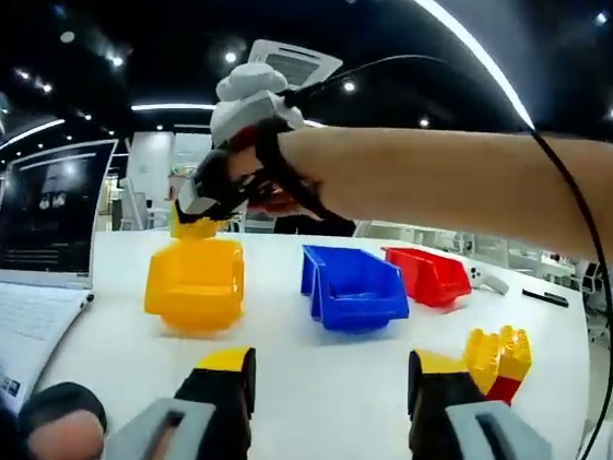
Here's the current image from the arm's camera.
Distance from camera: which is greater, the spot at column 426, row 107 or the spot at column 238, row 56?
The spot at column 426, row 107
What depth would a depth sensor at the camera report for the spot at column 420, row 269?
About 36cm
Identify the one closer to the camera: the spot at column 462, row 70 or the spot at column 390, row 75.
The spot at column 462, row 70
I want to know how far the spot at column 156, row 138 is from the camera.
About 406cm
